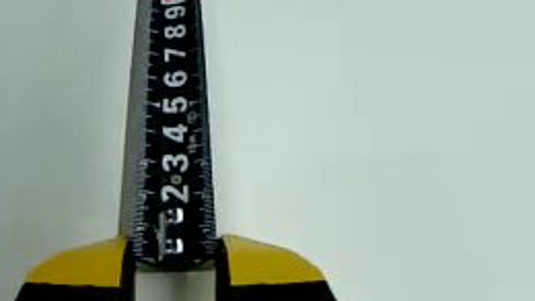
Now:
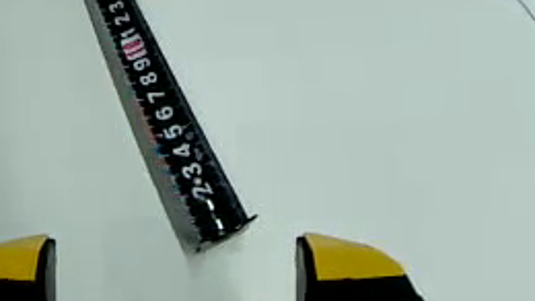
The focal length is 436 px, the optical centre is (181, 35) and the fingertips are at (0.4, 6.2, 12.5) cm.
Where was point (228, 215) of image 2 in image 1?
[194, 239]
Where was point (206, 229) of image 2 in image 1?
[152, 247]
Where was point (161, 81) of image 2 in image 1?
[188, 38]
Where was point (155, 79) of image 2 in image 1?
[182, 34]
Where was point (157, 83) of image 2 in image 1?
[182, 39]
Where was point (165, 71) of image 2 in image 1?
[197, 28]
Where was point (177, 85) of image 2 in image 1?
[204, 50]
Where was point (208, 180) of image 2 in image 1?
[190, 183]
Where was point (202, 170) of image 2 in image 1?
[188, 166]
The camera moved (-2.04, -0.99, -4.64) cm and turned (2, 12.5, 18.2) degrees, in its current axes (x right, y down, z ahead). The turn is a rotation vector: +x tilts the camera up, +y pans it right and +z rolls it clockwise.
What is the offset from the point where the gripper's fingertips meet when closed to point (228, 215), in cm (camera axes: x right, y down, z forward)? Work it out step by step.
Same point in image 1: (194, 239)
Lens distortion: noticeable, but triangulation still works here
With the camera's turn undone = (194, 239) rotated by (-2, -12.5, -18.2) degrees = (166, 258)
Parallax in x = 166 − 228 = -62 px
Pixels from centre = 166 − 181 = -15 px
Depth = (focal length × move right − pixels from centre × move ahead) ÷ parallax = (436 × (-2.04) − (-15) × (-4.64)) ÷ (-62) = (-889.44 − 69.6) ÷ (-62) = -959.04 ÷ (-62) = 15.5 cm
Right of the camera ≈ 1.8 cm
Down from the camera ≈ 6.9 cm
From the fingertips = (right, down, depth) − fingertips = (1.8, 6.9, 15.5) − (0.4, 6.2, 12.5) = (1.4, 0.7, 3.0) cm
Between the fingers? no
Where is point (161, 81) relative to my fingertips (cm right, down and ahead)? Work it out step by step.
Same point in image 1: (188, 38)
Lens distortion: small
With the camera's turn undone = (188, 38) rotated by (-2, -12.5, -18.2) degrees = (96, 66)
Parallax in x = 96 − 161 = -65 px
Pixels from centre = 96 − 181 = -85 px
Depth = (focal length × move right − pixels from centre × move ahead) ÷ parallax = (436 × (-2.04) − (-85) × (-4.64)) ÷ (-65) = (-889.44 − 394.4) ÷ (-65) = -1283.84 ÷ (-65) = 19.8 cm
Right of the camera = (x − centre x) × depth ÷ focal length = (161 − 181) × 19.8 ÷ 436 = -0.9 cm
Down from the camera = (y − centre y) × depth ÷ focal length = (81 − 35) × 19.8 ÷ 436 = 2.1 cm
From the fingertips = (right, down, depth) − fingertips = (-0.9, 2.1, 19.8) − (0.4, 6.2, 12.5) = (-1.3, -4.1, 7.3) cm
Between the fingers? no
